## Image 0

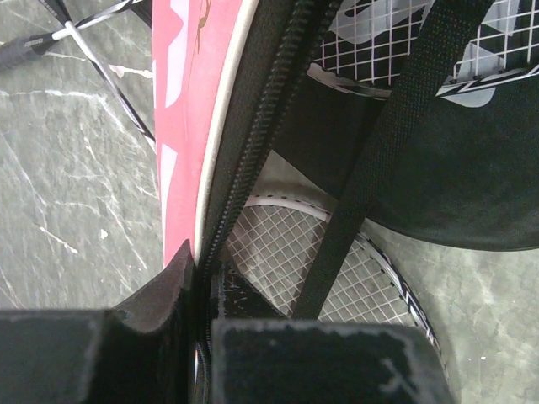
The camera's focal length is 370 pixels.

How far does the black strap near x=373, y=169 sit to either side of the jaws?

The TCP must translate sideways to align with the black strap near x=373, y=169, by 9.2 centimetres to the right.

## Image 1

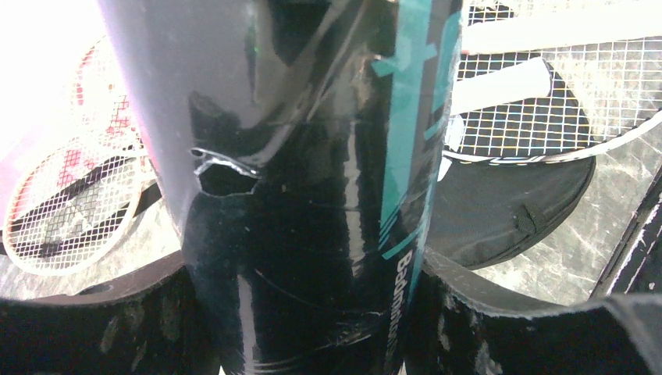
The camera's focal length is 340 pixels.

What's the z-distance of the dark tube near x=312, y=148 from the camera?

In camera coordinates, the dark tube near x=312, y=148 has a depth of 5.7 centimetres.

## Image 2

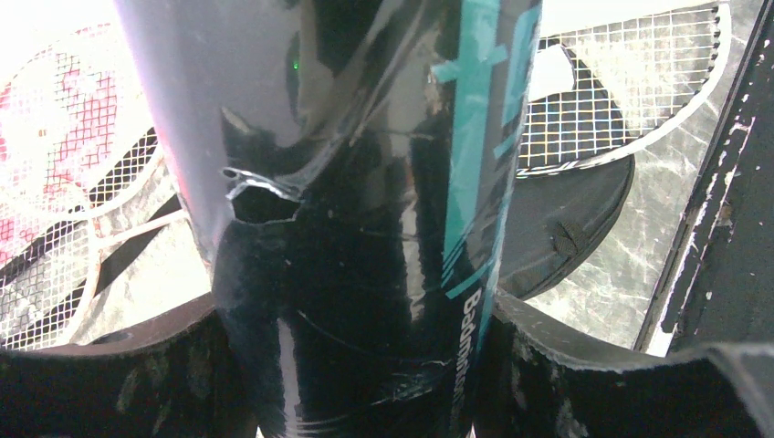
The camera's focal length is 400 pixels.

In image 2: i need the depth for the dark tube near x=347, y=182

The distance between the lens and the dark tube near x=347, y=182 is 5.7 centimetres.

